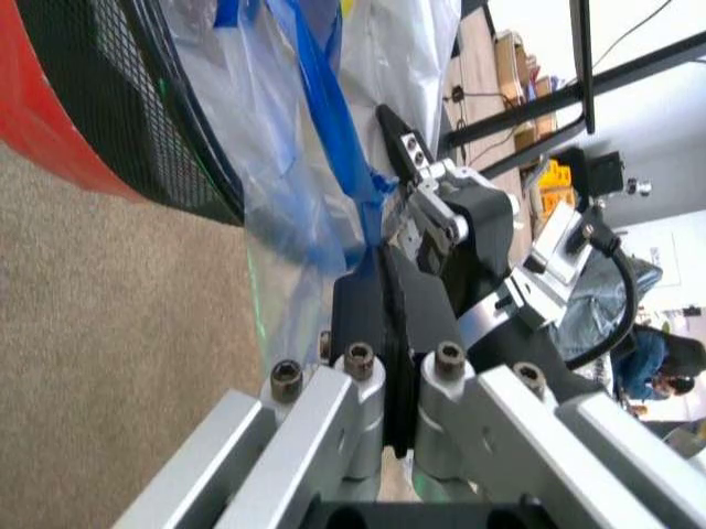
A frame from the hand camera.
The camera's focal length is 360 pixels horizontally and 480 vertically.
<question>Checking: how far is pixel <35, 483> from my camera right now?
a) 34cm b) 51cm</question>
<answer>a</answer>
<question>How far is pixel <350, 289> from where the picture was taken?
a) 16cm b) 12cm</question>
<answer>b</answer>
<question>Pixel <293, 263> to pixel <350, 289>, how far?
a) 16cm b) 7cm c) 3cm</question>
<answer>c</answer>
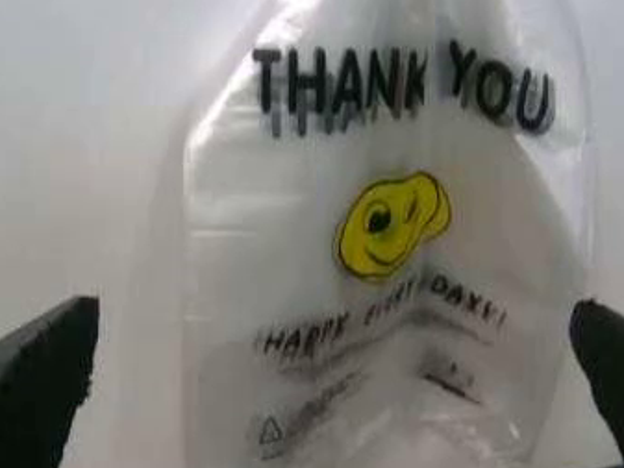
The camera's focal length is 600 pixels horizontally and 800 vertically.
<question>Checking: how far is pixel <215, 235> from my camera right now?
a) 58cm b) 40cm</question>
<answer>b</answer>
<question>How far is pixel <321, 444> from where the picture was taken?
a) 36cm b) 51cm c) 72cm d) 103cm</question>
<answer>b</answer>
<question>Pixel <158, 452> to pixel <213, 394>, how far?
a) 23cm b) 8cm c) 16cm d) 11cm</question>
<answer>d</answer>
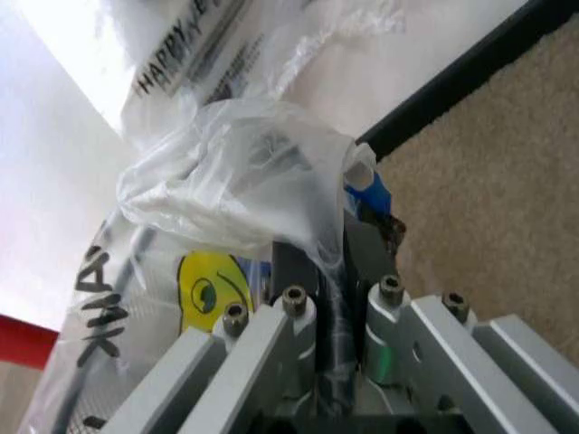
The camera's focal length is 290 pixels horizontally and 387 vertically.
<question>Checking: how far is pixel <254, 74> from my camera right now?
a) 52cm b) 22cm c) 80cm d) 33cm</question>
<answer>d</answer>
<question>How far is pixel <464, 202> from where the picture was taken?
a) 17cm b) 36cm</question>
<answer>b</answer>
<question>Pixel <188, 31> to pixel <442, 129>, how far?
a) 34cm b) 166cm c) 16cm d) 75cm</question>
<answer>a</answer>
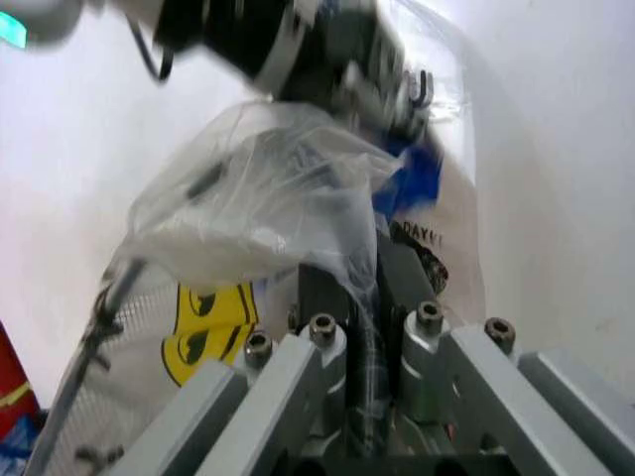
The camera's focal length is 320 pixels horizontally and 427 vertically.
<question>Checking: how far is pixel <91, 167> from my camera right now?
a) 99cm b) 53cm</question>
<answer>b</answer>
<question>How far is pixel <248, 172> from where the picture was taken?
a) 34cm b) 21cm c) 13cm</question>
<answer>c</answer>
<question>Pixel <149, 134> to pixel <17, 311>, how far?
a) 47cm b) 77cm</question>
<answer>a</answer>
